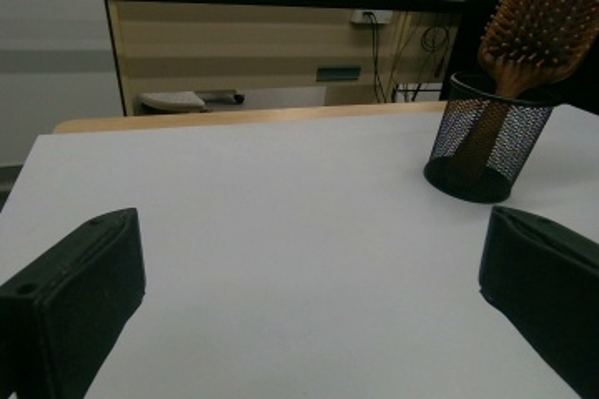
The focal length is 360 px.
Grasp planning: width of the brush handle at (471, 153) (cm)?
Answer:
roughly 2.5 centimeters
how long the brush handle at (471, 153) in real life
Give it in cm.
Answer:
roughly 8.0 centimeters
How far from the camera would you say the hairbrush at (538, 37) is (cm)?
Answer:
roughly 31.1 centimeters
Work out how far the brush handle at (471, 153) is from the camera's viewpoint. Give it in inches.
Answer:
roughly 12.6 inches
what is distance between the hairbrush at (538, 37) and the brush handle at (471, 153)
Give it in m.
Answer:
roughly 0.114 meters
